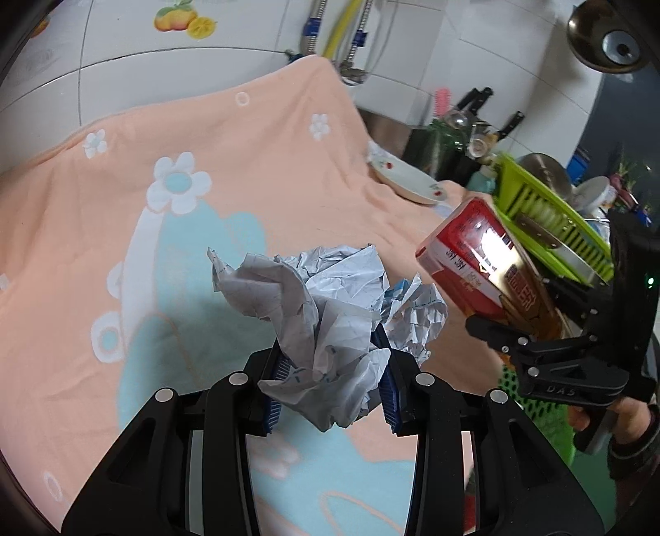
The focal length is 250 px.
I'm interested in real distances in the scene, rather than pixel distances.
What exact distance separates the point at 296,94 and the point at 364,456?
0.48 metres

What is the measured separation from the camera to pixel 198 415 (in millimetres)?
62

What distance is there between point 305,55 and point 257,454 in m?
0.57

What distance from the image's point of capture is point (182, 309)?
0.21m

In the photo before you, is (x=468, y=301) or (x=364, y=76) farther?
(x=364, y=76)

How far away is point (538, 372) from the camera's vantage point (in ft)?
0.31

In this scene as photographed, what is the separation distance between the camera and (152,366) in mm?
160

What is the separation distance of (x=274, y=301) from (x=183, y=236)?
9.46 inches

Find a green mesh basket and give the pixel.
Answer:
(536,404)

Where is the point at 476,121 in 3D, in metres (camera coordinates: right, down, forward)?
(0.434, -0.435, 0.585)

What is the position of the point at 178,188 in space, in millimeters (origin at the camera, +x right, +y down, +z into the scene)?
(-217, -110, 301)

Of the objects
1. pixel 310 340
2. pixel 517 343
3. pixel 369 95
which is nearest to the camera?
pixel 310 340

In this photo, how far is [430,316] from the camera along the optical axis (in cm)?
12.9

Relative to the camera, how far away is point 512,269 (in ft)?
0.47

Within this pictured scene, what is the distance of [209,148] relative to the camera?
315mm

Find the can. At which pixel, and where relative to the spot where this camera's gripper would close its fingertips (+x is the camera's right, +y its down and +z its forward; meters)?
[482, 268], offset (0.100, -0.033, 0.017)

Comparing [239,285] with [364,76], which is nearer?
[239,285]

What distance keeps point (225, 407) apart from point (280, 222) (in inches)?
11.39

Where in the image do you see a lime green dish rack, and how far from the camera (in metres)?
[548, 219], 0.390 metres

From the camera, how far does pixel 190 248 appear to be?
26.0 centimetres

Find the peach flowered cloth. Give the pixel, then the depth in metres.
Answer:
(248, 165), 0.359 metres
